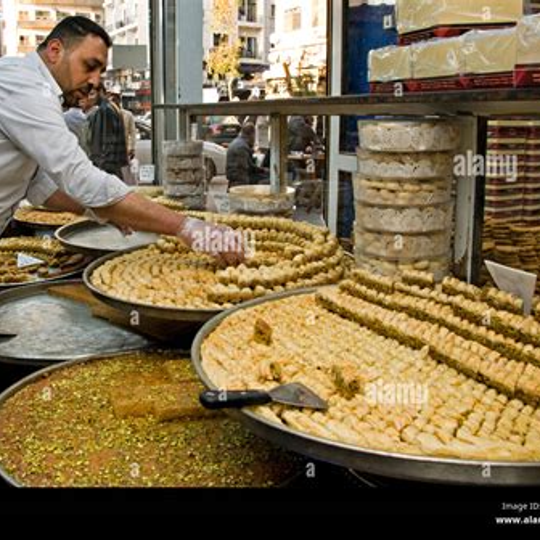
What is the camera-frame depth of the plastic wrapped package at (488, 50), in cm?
195.1
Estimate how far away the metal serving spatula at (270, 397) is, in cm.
149.8
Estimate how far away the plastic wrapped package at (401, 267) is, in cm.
249.2
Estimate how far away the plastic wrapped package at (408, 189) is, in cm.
241.8
